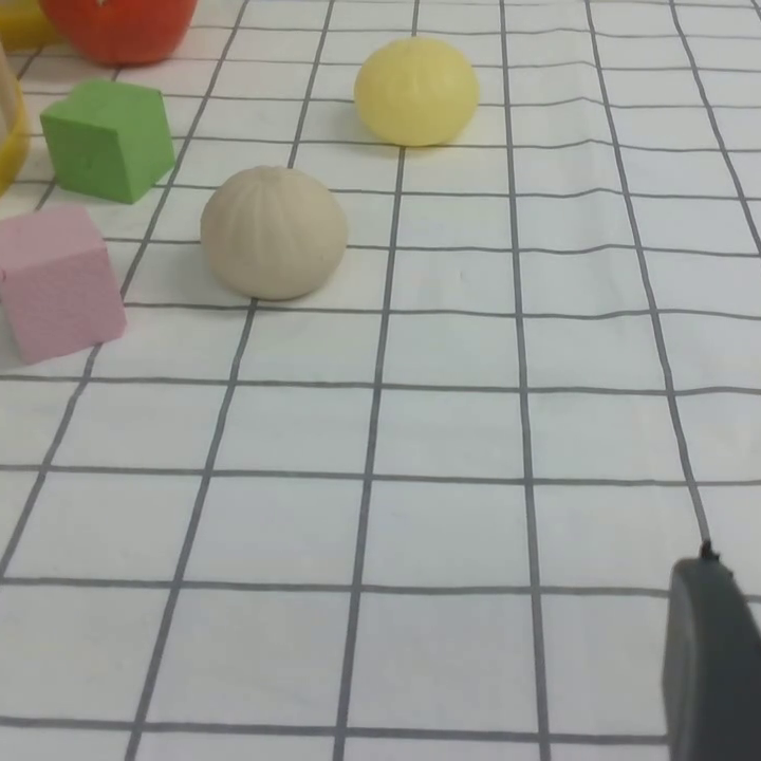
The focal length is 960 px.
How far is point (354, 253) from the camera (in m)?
0.372
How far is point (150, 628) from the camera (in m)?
0.250
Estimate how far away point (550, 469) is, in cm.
29.0
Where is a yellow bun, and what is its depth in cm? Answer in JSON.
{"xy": [414, 80], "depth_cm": 40.6}
